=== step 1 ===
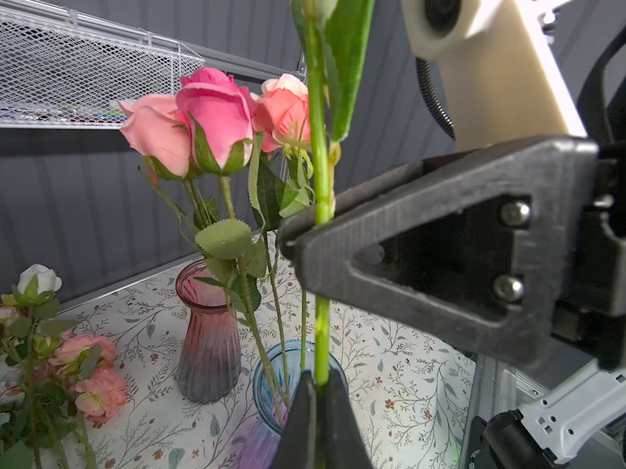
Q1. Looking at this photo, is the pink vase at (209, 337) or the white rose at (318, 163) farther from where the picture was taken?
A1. The pink vase

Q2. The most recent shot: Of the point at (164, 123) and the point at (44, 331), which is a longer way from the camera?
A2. The point at (44, 331)

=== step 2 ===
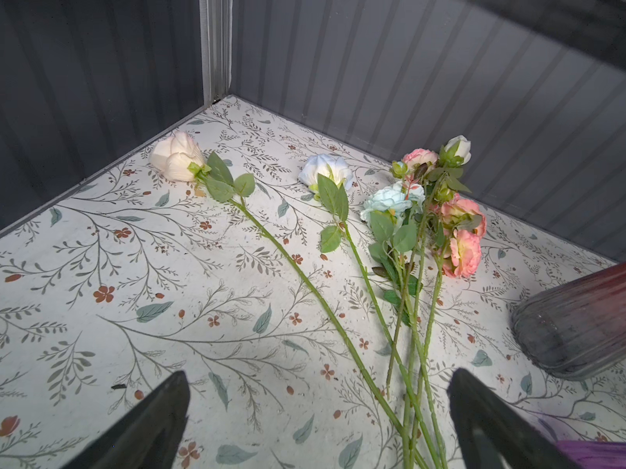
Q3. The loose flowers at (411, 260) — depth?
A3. 36.1 cm

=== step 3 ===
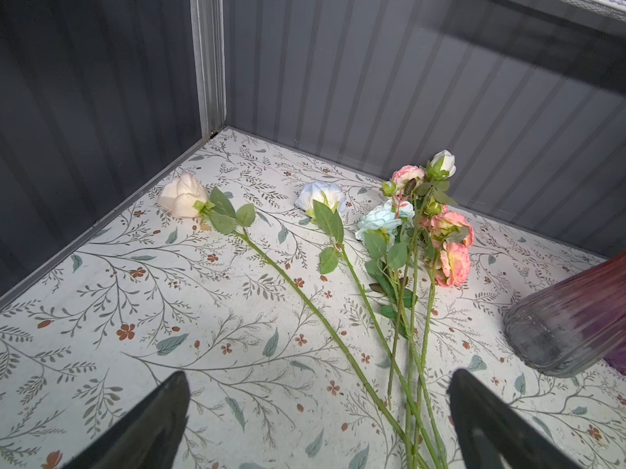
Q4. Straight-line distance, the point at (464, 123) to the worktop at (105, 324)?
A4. 67.1 cm

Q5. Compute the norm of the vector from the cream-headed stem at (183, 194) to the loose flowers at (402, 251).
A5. 32.2 cm

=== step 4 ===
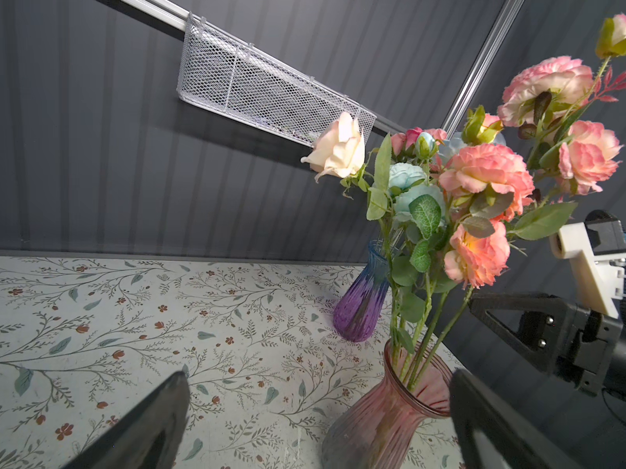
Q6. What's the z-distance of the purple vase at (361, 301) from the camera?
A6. 60.4 cm

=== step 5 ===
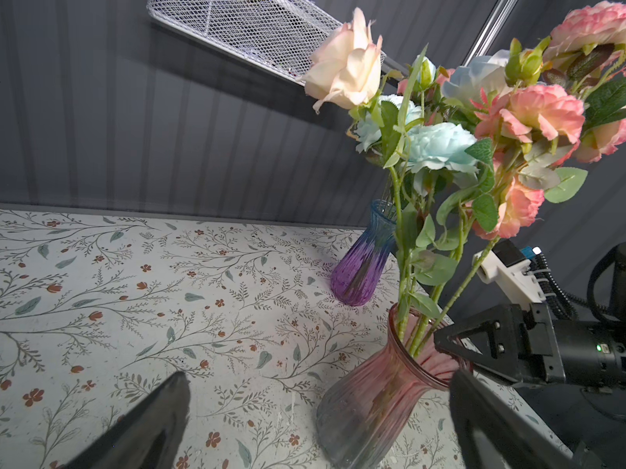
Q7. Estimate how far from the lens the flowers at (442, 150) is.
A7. 22.2 cm

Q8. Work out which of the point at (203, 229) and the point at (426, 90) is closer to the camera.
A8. The point at (426, 90)

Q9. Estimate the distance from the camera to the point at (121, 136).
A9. 51.1 cm

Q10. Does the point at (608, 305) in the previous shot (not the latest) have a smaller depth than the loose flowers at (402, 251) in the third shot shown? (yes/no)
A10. Yes

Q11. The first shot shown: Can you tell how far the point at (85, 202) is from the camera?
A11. 50.9 cm

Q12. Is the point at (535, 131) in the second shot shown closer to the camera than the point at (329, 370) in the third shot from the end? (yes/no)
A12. No

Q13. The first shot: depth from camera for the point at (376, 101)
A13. 68.0 cm

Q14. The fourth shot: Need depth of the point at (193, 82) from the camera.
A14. 41.6 cm

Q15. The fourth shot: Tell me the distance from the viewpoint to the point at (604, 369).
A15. 21.6 cm

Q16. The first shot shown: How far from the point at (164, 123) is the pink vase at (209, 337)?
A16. 29.5 cm

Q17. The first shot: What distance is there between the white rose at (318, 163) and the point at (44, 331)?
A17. 57.2 cm

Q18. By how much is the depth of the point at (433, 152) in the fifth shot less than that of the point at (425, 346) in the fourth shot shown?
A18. 9.2 cm

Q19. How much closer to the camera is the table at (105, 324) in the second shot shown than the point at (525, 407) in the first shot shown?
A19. 11.8 cm

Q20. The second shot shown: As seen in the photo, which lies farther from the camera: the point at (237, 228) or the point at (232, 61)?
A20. The point at (232, 61)

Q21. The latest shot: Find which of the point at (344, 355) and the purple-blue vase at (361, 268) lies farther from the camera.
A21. The purple-blue vase at (361, 268)

